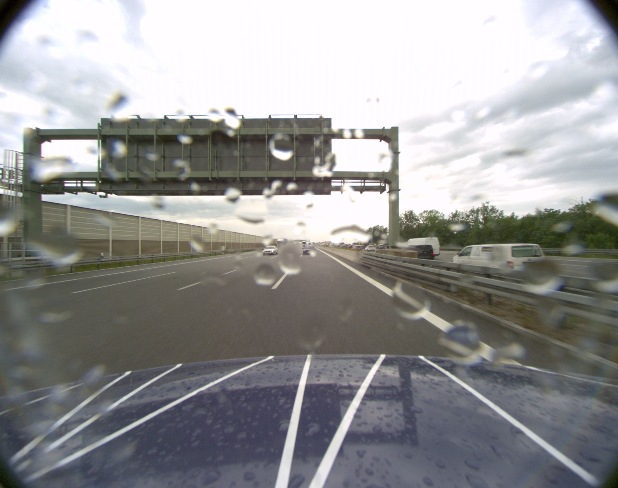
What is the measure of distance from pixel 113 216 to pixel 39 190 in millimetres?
8662

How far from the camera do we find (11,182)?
15347mm

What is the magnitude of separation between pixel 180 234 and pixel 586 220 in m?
90.7

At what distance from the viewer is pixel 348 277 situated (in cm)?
1046

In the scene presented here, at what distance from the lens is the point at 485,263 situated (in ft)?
39.4

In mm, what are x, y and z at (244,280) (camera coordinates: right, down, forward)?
(-3210, 1626, 10507)

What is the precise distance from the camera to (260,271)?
13290 millimetres

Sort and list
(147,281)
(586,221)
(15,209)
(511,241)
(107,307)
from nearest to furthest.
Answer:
1. (107,307)
2. (147,281)
3. (15,209)
4. (586,221)
5. (511,241)

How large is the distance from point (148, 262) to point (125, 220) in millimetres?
6278

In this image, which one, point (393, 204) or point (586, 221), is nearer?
point (393, 204)

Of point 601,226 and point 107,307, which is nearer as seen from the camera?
point 107,307

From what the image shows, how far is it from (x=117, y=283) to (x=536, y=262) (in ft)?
65.4

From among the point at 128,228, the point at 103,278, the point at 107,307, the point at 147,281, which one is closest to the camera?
the point at 107,307

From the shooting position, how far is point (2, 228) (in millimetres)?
15371

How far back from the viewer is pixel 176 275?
42.8ft

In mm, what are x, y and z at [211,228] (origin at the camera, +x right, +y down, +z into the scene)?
(-21514, -3823, 47330)

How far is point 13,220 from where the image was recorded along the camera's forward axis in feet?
52.3

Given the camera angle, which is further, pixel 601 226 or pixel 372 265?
pixel 601 226

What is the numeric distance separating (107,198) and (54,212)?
5814 mm

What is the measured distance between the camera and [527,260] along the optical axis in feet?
34.3

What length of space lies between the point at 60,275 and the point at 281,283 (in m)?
17.0

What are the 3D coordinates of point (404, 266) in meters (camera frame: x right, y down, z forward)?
(3.80, 0.79, 8.75)

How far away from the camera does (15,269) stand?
12606 mm
